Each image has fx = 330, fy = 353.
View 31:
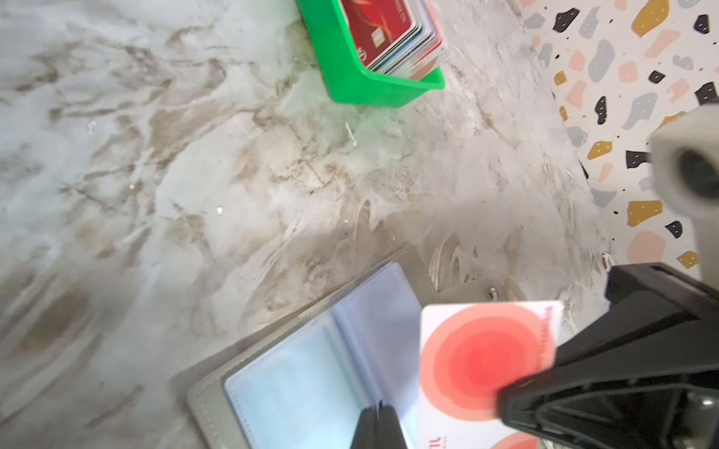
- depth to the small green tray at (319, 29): 0.230 m
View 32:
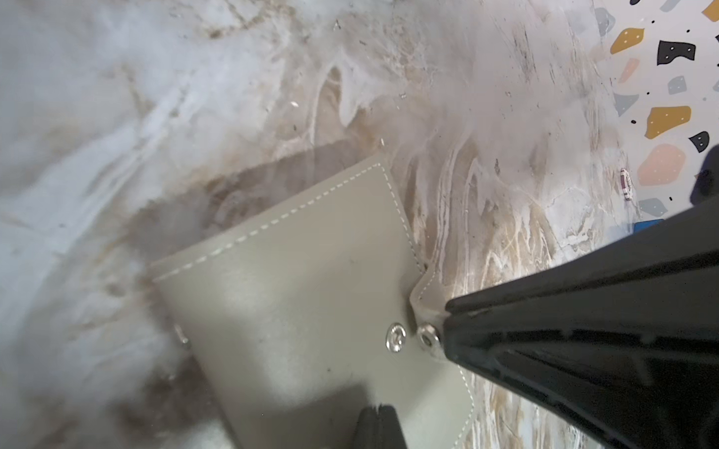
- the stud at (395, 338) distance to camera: 0.104 m
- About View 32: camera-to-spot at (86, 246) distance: 0.076 m
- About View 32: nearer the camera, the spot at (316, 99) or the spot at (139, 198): the spot at (139, 198)
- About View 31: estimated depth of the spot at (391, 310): 0.209 m
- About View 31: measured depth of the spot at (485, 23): 0.473 m
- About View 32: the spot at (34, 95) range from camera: 0.075 m
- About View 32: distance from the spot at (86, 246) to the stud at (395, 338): 0.082 m
